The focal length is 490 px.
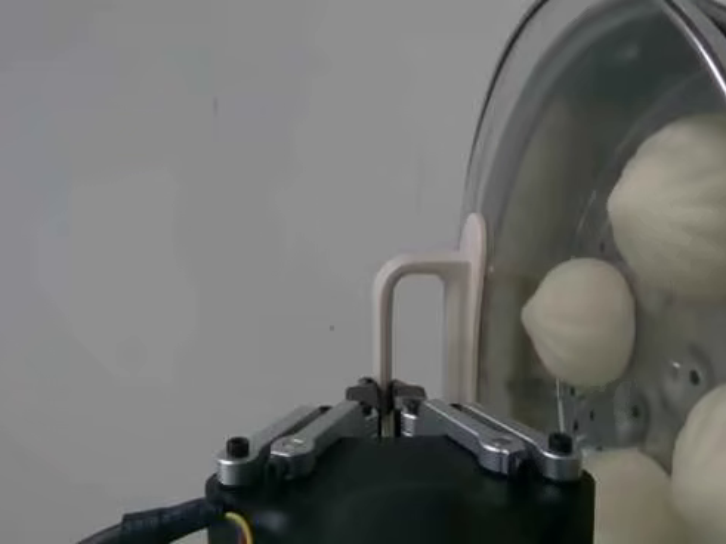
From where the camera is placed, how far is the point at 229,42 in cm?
49.0

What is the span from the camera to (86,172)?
512mm

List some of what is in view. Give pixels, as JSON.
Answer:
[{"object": "round glass lid", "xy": [553, 178]}, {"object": "perforated tray", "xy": [686, 377]}]

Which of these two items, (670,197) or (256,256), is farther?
(256,256)

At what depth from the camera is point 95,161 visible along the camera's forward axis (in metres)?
0.510

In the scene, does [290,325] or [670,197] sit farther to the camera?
[290,325]

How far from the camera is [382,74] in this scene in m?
0.496

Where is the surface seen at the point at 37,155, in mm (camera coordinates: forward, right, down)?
(509, -346, -123)

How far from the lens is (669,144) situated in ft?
0.640

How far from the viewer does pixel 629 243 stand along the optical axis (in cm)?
22.6

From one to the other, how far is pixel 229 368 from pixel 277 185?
0.212 metres

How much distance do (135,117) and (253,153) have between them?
0.128 meters

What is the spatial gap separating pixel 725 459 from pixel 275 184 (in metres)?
0.439

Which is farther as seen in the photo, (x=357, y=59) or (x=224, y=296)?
(x=224, y=296)

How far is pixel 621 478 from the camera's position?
227 millimetres

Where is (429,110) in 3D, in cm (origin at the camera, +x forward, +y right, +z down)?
(50.3, 6.8, -16.7)

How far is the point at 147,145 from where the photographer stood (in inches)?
19.96

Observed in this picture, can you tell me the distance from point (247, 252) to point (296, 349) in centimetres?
12.1
